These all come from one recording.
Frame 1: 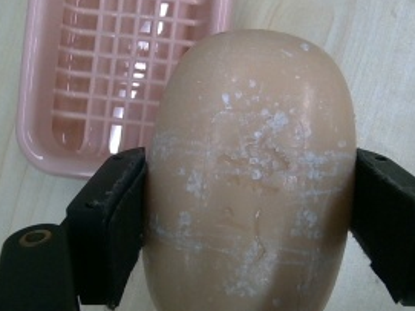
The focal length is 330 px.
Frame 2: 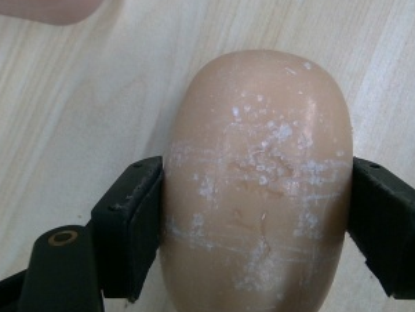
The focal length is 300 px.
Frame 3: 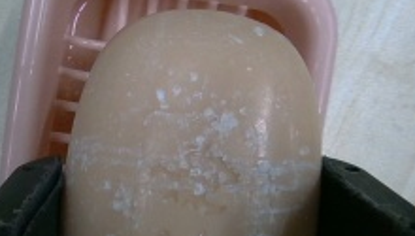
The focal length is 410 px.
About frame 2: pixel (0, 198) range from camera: 131mm
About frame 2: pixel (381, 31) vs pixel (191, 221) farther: Pixel (381, 31)
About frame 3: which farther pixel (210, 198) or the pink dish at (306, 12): The pink dish at (306, 12)
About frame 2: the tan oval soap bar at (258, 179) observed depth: 74mm
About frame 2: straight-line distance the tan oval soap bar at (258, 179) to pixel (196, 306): 38mm
